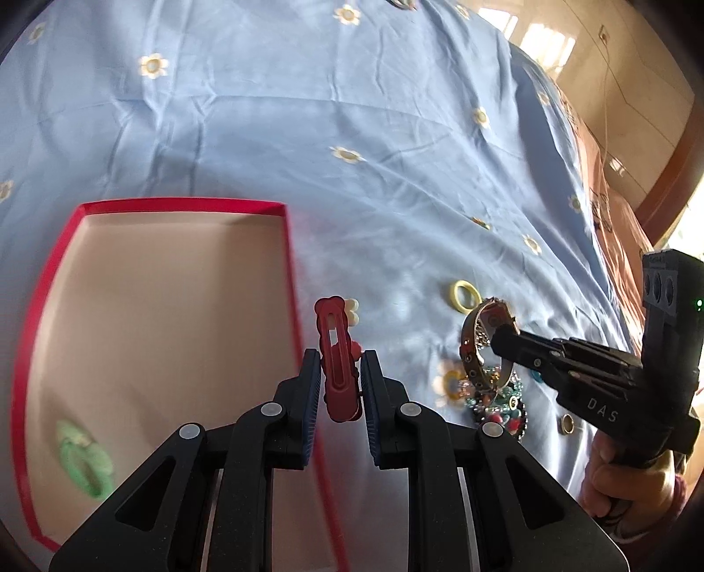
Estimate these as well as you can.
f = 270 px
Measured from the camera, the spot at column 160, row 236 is 0.199 meters away.
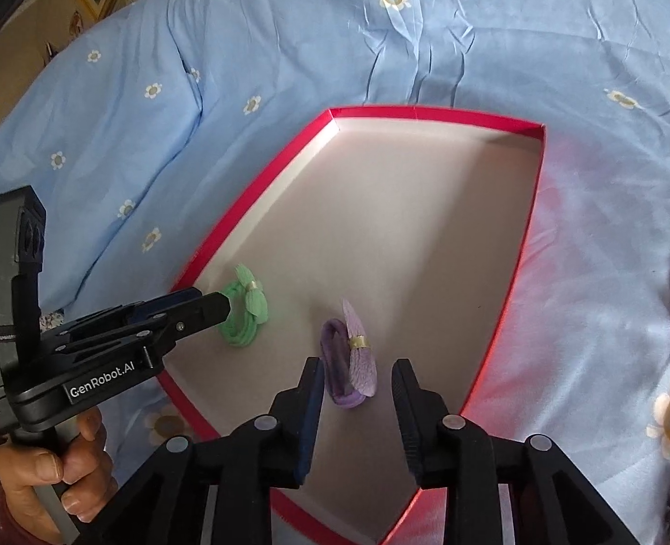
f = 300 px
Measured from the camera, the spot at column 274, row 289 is 0.204 meters away.
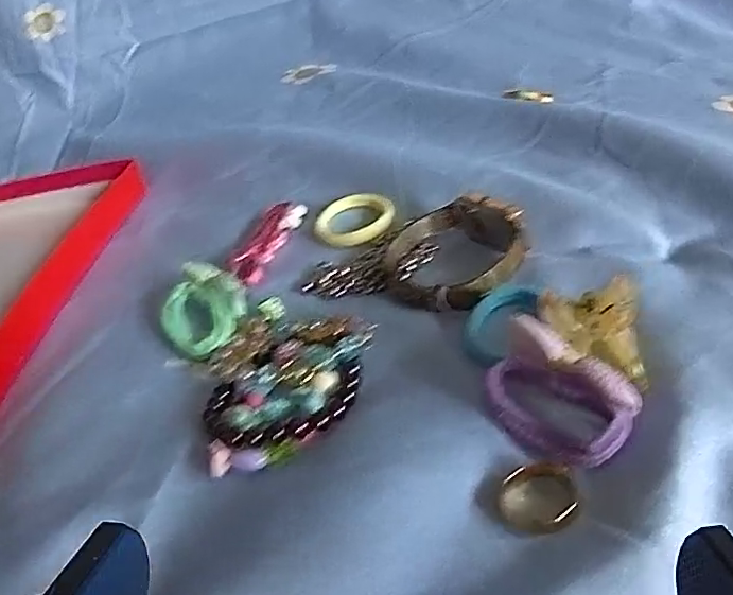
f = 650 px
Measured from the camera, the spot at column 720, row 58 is 0.406 meters away.
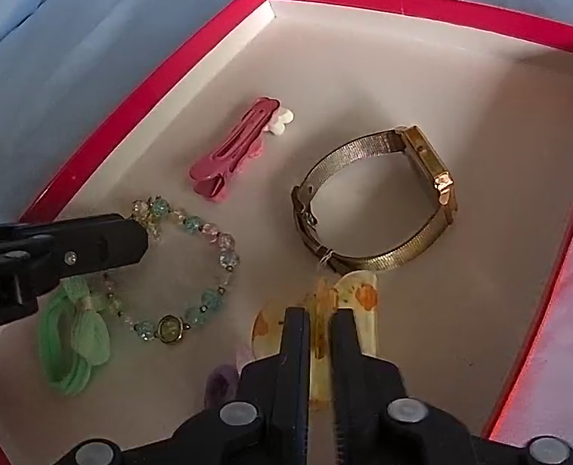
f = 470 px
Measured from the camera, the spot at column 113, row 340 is 0.180 meters away.
